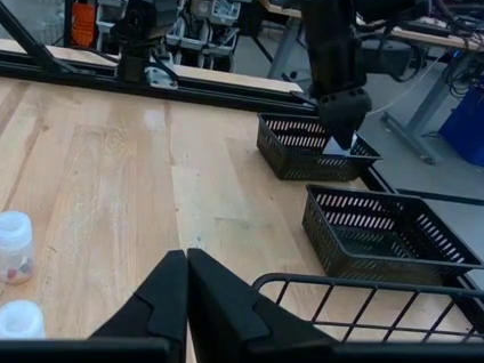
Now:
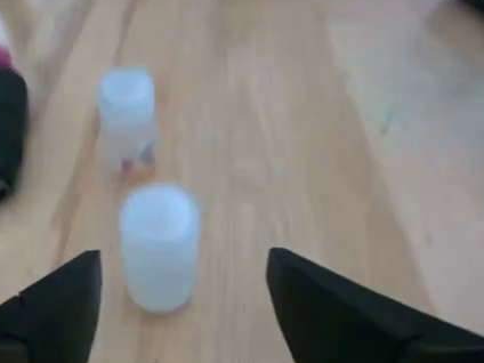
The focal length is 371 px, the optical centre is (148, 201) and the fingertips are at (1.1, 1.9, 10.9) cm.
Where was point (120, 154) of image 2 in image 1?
[6, 266]
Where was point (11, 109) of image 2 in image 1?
out of view
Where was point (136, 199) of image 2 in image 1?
[7, 310]
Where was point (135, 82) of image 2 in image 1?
[18, 222]
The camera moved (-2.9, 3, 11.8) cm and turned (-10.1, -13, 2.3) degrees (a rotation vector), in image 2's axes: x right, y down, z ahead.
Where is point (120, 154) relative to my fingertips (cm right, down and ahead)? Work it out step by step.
Same point in image 1: (6, 266)
Lens distortion: small
With the camera's turn undone = (6, 266) rotated by (10.1, 13, -2.3) degrees = (99, 202)
Disparity in y = 202 − 154 = 48 px
Pixels from centre = 202 − 201 = 1 px
Depth = (focal length × move down − pixels from centre × move ahead) / disparity = (371 × 3 − 1 × 11.8) / 48 = (1113 − 11.8) / 48 = 1101.2 / 48 = 22.9 cm
Right of the camera = (x − centre x) × depth / focal length = (120 − 148) × 22.9 / 371 = -1.7 cm
Down from the camera = (y − centre y) × depth / focal length = (154 − 201) × 22.9 / 371 = -2.9 cm
From the fingertips = (right, down, depth) − fingertips = (-1.7, -2.9, 22.9) − (1.1, 1.9, 10.9) = (-2.8, -4.8, 12.0) cm
Between the fingers? no
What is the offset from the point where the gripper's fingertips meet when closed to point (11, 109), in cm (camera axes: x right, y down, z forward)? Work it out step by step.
Same point in image 1: out of view, so can't triangulate
Depth ≈ 24.0 cm
Right of the camera = (x − centre x) × depth / focal length = (11 − 148) × 24.0 / 371 = -8.9 cm
Down from the camera = (y − centre y) × depth / focal length = (109 − 201) × 24.0 / 371 = -6.0 cm
From the fingertips = (right, down, depth) − fingertips = (-8.9, -6.0, 24.0) − (1.1, 1.9, 10.9) = (-10.0, -7.9, 13.1) cm
Between the fingers? no
